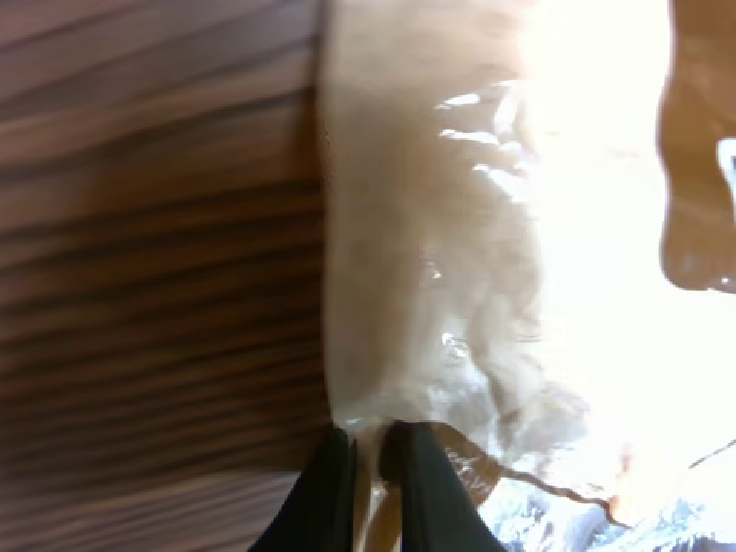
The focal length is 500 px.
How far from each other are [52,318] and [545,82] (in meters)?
0.093

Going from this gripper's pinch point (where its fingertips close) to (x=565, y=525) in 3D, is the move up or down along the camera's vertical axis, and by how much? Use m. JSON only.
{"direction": "down", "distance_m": 0.020}

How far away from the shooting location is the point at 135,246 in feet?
0.277

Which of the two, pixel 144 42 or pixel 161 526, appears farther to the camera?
pixel 161 526

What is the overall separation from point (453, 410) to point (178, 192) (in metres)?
0.063

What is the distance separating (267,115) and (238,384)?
48 mm

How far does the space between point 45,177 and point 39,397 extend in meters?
0.040

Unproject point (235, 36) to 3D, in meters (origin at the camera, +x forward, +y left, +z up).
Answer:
(0.078, 0.021, 0.038)

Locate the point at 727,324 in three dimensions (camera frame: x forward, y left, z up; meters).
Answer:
(0.098, -0.072, -0.010)

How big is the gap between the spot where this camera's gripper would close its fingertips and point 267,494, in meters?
0.022

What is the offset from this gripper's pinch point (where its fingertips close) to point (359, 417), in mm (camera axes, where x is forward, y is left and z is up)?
(0, 1, 7)

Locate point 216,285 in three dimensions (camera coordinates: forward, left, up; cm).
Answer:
(8.7, 2.6, -0.2)

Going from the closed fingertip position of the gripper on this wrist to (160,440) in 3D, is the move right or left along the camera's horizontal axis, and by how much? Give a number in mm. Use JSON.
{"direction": "left", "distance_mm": 39}

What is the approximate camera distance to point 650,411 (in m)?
0.101

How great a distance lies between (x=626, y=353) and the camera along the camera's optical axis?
0.097m

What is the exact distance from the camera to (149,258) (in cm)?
8.5

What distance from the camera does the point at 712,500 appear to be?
0.361ft

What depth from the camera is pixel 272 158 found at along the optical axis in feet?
0.272

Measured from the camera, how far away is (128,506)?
9.6 cm

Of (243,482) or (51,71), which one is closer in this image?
(51,71)

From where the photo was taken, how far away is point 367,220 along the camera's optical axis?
8.6cm

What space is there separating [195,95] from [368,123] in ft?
0.092

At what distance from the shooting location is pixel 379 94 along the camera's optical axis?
0.264 feet

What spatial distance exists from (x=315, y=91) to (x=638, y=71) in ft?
0.181
